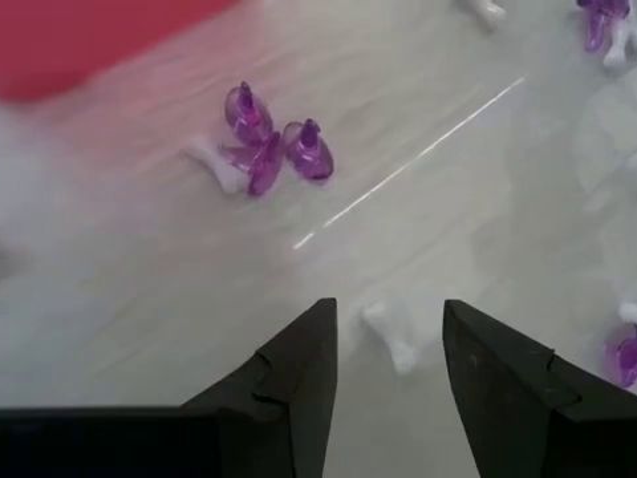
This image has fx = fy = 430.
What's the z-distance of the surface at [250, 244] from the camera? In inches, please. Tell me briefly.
The surface at [250, 244] sits about 5.8 inches away.

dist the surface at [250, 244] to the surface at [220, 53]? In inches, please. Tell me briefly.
I'd say 2.9 inches.

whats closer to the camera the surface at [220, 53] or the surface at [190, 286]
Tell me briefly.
I'd say the surface at [190, 286].

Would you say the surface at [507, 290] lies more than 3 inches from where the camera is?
Yes.

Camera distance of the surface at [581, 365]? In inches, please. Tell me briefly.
Roughly 5.7 inches from the viewpoint.

